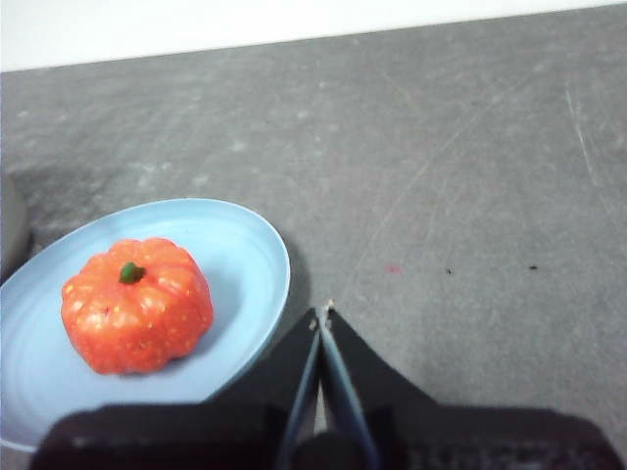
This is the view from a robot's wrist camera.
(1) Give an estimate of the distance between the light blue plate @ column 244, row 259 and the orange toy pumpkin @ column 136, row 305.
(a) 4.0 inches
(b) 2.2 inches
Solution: (a) 4.0 inches
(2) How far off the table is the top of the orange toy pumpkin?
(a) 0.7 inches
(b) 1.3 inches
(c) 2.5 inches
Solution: (c) 2.5 inches
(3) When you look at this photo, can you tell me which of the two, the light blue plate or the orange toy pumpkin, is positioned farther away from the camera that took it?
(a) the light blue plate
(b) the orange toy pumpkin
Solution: (a) the light blue plate
